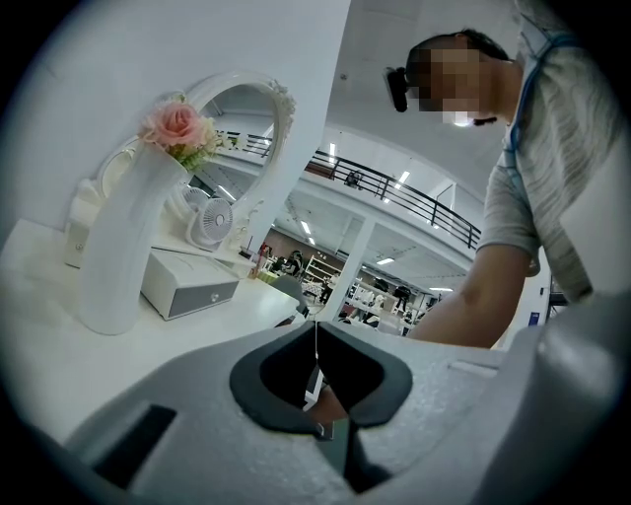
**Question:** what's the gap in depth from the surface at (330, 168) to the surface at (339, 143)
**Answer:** By about 3.1 feet.

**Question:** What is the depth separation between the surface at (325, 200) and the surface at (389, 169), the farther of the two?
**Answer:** Around 3.4 feet deeper.

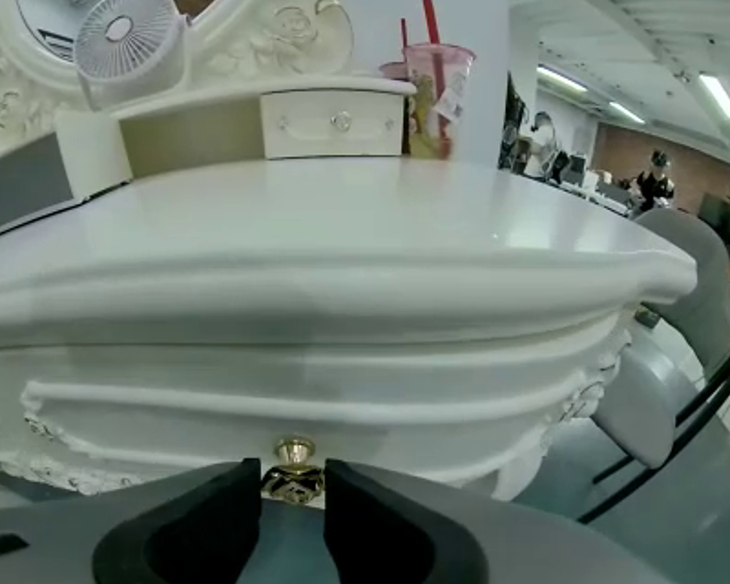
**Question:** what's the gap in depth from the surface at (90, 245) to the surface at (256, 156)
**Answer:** By about 0.9 feet.

